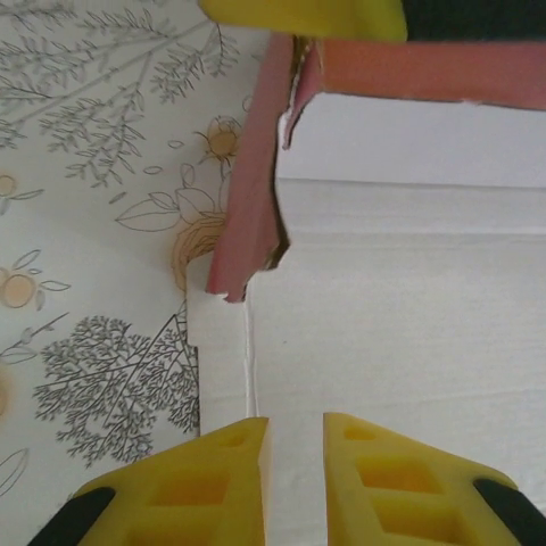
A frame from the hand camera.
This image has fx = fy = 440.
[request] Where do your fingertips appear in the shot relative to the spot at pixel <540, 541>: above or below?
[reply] above
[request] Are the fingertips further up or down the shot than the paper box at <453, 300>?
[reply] down
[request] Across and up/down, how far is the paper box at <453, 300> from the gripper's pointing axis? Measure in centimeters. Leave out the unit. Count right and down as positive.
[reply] (+7.9, +3.4)
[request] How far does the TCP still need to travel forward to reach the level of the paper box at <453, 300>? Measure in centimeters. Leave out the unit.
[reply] 11.8
